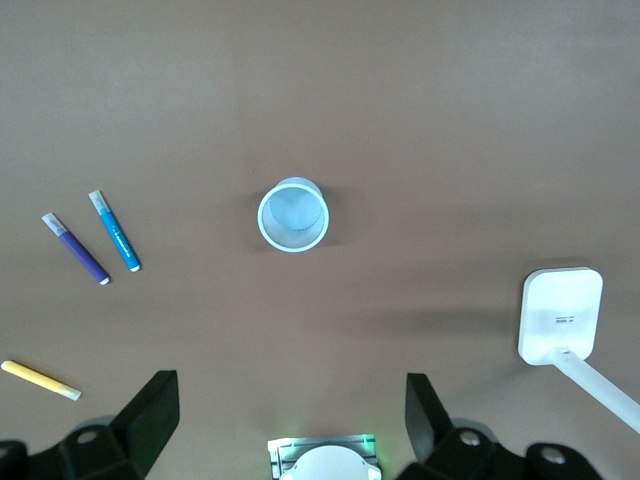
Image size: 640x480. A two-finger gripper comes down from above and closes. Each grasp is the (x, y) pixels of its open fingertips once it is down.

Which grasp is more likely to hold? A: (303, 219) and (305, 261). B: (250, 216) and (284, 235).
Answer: A

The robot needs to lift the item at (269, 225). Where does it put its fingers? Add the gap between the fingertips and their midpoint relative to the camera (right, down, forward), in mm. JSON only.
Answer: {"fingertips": [[308, 251], [319, 186]], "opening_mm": 90, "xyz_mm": [-12, -29, 520]}

